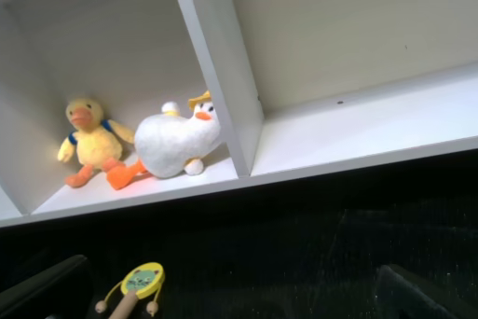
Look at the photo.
Q1. Is the rattle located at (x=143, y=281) right or left of the gripper's fingertips from this viewpoint?
A1. Left

Q2. If the gripper were moved 0.4 metres forward, would its fingertips stop short of the rattle?
A2. No

Q3. Up or down: where is the rattle in the image relative to the yellow duck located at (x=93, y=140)?
A3. Down

Q4. Looking at this image, would you say the gripper sits to the right of the yellow duck?
A4. Yes

